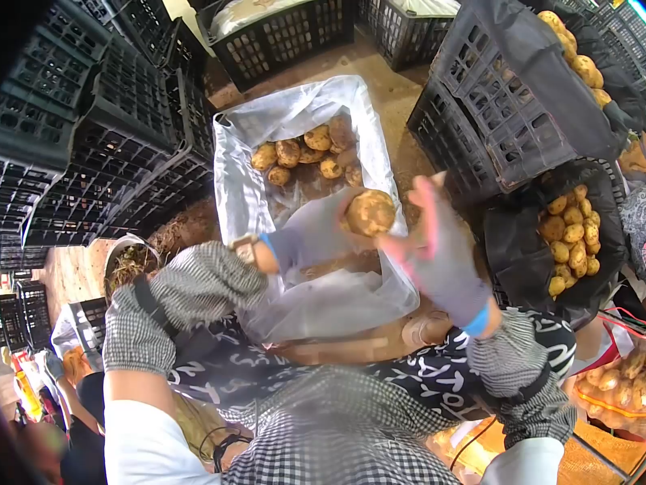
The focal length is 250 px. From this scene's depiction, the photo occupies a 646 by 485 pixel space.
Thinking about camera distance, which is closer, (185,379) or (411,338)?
(185,379)

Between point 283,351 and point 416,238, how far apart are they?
66.2cm

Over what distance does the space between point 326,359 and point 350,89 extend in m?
0.72

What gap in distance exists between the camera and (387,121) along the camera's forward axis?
30.33 inches

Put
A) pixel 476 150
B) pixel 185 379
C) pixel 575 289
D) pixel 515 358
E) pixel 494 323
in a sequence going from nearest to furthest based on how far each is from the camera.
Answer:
1. pixel 515 358
2. pixel 494 323
3. pixel 185 379
4. pixel 476 150
5. pixel 575 289

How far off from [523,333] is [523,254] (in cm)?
32.0

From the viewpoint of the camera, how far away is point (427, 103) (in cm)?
56.5

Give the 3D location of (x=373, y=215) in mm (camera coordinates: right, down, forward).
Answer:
(62, -33, 301)

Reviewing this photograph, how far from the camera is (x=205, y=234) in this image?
82.4cm

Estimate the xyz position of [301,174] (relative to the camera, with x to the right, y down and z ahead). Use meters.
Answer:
(-0.069, -0.209, 0.750)

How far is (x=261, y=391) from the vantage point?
1.262 feet

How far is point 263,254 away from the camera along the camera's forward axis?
0.28 m

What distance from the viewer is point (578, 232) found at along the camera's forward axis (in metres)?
0.42

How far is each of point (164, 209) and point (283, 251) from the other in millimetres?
689

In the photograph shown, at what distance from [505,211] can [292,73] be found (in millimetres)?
884

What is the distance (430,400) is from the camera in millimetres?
344

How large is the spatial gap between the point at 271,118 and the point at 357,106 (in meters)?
0.20

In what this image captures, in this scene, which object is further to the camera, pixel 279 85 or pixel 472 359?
pixel 279 85

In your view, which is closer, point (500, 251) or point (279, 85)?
point (500, 251)

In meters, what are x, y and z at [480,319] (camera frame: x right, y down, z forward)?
(0.166, 0.082, 0.217)

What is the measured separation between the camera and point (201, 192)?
814 millimetres

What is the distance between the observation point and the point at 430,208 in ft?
0.84

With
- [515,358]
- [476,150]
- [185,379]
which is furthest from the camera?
[476,150]
